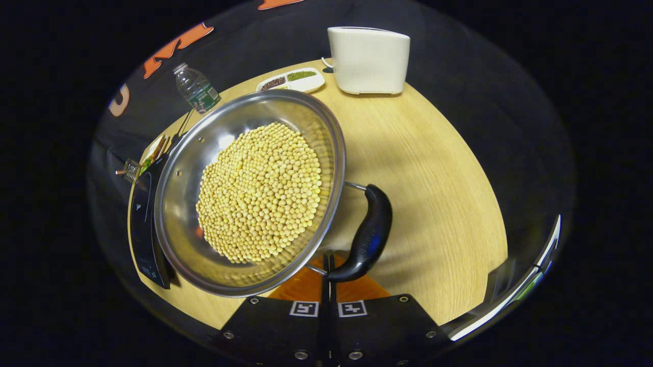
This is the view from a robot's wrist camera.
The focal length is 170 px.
**Along the viewing direction, how far away is point (204, 153) (mm)? Don't use digits.**
one hundred ninety-seven millimetres

**In this picture, how far from the camera is point (248, 131) (mm)? Don't use digits.**
two hundred millimetres

**Which sits further from the lens, point (208, 167) or point (380, 302)?**
point (208, 167)

**Which is the more distant of point (212, 163) and point (314, 306)?**
point (212, 163)

**How far from the camera would you say point (288, 309) is (mm)? Don't use digits.**
sixty-three millimetres

**distance point (248, 131) and point (380, 302)
(in mm) Don't use digits.**
two hundred fifty-two millimetres

